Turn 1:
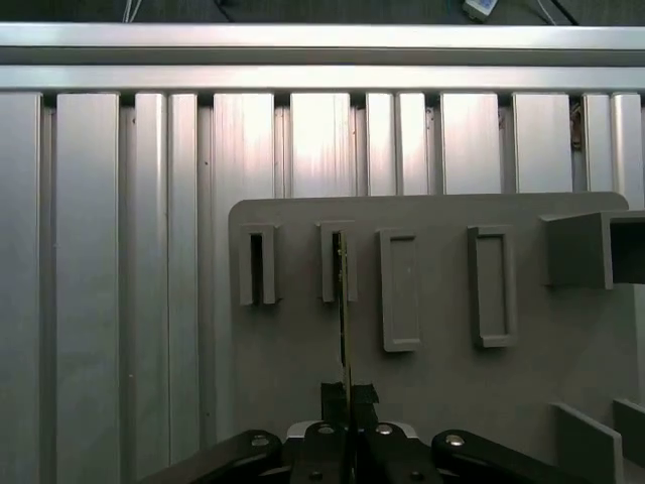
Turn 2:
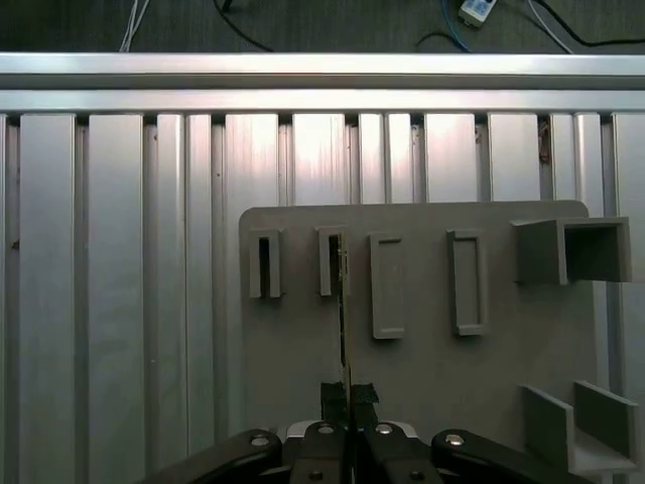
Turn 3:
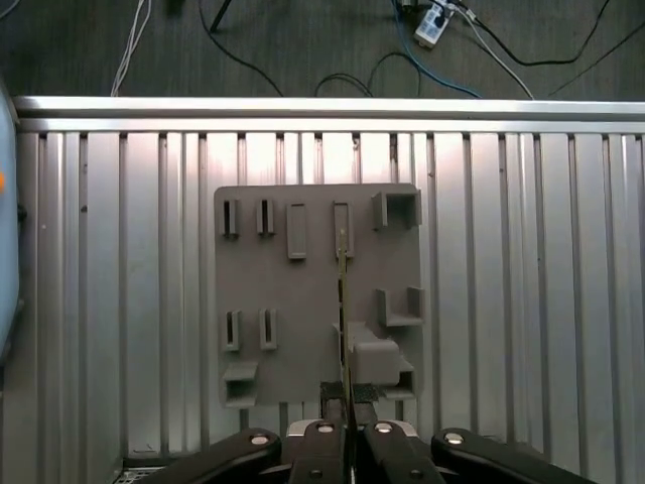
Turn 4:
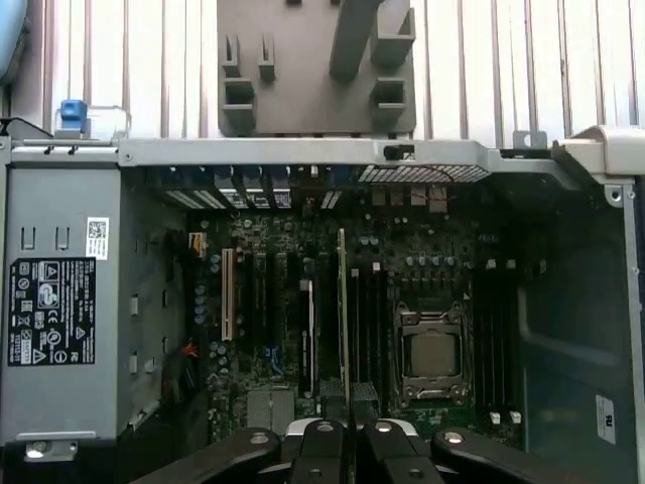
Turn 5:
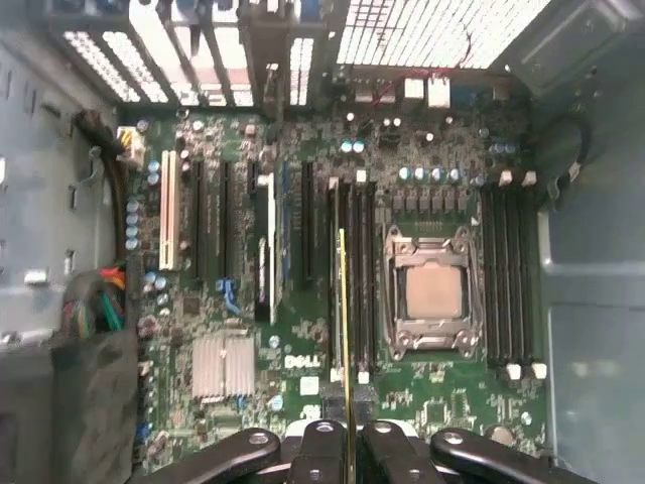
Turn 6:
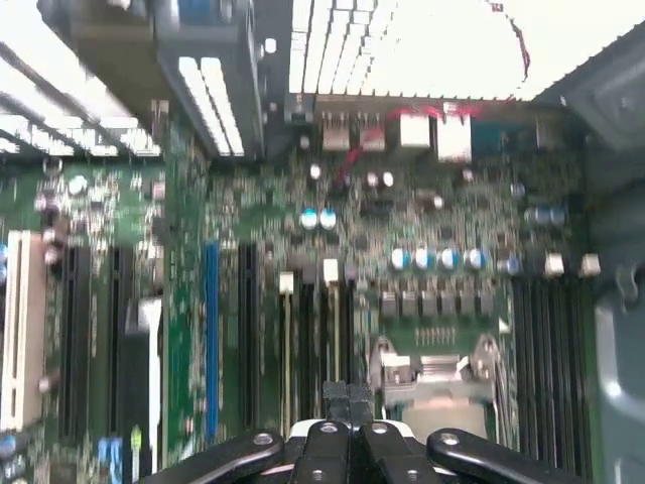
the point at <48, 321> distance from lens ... 18.9 cm
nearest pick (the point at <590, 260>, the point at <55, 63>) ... the point at <55, 63>
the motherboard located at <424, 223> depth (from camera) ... 21.2 cm
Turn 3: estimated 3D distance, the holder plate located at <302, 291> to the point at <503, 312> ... 21.5 cm
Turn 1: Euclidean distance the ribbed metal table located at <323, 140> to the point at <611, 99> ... 16.1 cm
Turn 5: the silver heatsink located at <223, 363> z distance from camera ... 28.7 cm
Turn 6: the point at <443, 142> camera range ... 18.5 cm
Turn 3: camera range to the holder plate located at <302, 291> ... 40.4 cm
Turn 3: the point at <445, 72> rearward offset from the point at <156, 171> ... 90.9 cm
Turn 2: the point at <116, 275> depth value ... 23.1 cm
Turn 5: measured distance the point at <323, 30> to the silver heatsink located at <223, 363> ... 22.5 cm
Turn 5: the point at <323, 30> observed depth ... 21.2 cm
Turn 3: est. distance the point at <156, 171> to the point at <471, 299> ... 35.5 cm
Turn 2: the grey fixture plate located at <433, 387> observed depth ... 22.9 cm
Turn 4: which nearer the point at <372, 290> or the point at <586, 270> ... the point at <586, 270>
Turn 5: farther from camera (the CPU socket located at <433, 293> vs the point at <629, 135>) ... the CPU socket located at <433, 293>
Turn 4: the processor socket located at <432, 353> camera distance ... 38.9 cm
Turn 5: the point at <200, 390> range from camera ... 28.4 cm
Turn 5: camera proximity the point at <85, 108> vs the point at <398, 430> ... the point at <398, 430>
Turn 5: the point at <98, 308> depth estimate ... 24.9 cm
